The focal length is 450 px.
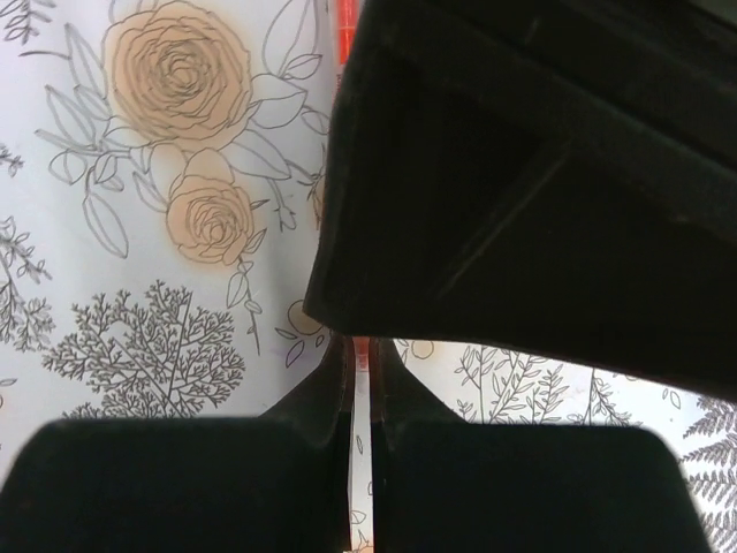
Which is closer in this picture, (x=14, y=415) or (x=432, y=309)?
(x=432, y=309)

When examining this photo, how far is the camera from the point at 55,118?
0.126 meters

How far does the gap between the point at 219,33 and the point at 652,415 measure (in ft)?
0.684

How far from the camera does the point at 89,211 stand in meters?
0.133

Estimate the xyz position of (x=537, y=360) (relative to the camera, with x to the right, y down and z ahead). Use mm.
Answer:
(63, 29, 168)

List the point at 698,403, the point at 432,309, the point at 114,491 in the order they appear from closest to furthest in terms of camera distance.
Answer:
the point at 114,491 < the point at 432,309 < the point at 698,403

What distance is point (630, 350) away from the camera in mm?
74

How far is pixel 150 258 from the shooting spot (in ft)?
0.454

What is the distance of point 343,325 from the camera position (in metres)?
0.104

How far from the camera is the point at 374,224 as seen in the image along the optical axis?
8.1 cm

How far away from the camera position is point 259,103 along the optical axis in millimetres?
133

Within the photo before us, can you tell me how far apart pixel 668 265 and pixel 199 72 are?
12.6 centimetres

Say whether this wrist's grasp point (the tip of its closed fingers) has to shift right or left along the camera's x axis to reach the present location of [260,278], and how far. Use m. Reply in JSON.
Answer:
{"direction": "left", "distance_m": 0.033}

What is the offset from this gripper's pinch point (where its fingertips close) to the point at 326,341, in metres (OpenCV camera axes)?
(-0.013, 0.001, 0.004)

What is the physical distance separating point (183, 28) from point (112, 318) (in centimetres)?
8.9

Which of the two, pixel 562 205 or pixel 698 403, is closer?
pixel 562 205

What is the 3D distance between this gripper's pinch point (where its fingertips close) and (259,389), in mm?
40

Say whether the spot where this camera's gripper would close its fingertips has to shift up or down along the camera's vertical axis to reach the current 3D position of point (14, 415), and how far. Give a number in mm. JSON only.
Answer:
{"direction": "down", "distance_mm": 24}

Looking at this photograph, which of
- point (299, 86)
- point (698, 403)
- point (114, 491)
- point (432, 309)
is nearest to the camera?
point (114, 491)

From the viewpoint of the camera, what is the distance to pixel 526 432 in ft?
0.109

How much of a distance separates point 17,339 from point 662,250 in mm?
169

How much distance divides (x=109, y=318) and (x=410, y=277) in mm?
105

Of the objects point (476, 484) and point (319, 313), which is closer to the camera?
point (476, 484)

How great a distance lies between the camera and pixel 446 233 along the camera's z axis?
0.077 m

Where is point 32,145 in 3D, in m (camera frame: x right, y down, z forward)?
(-0.095, -0.038, 0.127)

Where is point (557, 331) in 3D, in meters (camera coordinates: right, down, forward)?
(0.033, 0.009, 0.079)
